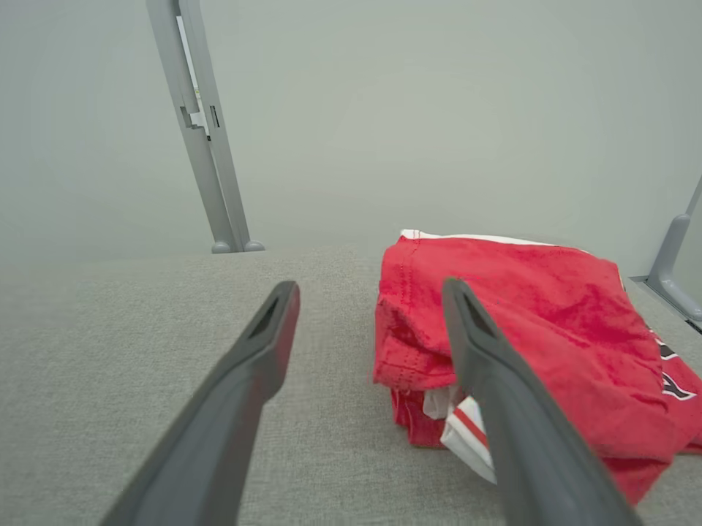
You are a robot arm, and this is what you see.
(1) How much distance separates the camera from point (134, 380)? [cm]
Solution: 26.4 centimetres
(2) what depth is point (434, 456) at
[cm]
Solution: 20.8 centimetres
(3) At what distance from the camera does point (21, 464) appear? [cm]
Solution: 21.3 centimetres
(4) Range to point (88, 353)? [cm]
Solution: 29.1 centimetres
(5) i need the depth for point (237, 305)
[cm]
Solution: 33.8 centimetres
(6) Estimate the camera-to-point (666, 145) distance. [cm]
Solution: 66.1 centimetres
